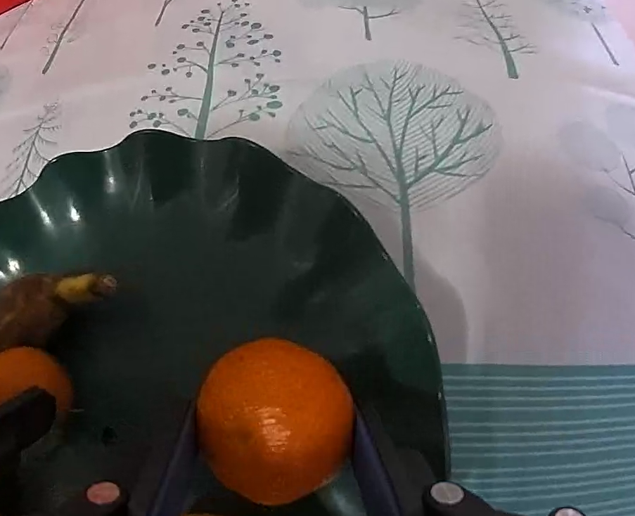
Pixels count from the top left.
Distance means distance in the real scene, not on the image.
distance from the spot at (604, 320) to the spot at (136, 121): 24cm
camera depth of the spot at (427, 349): 12cm
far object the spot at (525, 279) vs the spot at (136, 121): the spot at (136, 121)
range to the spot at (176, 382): 14cm
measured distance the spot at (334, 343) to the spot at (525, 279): 8cm
